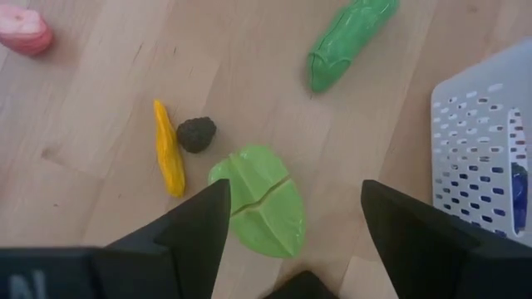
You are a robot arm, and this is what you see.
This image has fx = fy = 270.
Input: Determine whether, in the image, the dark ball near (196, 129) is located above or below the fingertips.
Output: The dark ball near (196, 129) appears above the fingertips in the image.
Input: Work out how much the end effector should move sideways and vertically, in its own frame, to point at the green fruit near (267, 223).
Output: You'd move 0.4 inches to the left and 1.6 inches down.
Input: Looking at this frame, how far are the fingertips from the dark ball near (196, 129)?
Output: 3.7 inches in a straight line.
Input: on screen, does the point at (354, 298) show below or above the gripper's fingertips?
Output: The point at (354, 298) appears below the gripper's fingertips in the picture.
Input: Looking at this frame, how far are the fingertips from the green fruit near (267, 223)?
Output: 2.2 inches in a straight line.
